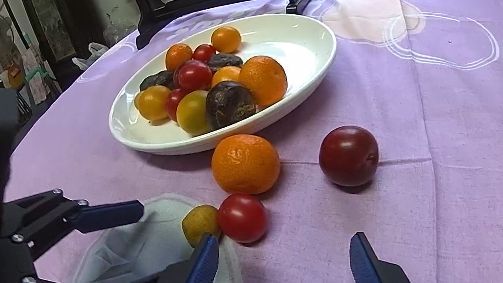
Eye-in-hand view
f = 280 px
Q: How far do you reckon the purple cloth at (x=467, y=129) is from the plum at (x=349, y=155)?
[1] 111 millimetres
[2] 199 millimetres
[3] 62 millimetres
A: [1]
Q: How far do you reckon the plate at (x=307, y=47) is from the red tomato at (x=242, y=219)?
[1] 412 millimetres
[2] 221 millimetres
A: [2]
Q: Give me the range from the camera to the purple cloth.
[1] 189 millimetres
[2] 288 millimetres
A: [1]
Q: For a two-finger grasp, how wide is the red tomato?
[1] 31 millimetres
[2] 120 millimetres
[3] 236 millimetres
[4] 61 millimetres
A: [1]
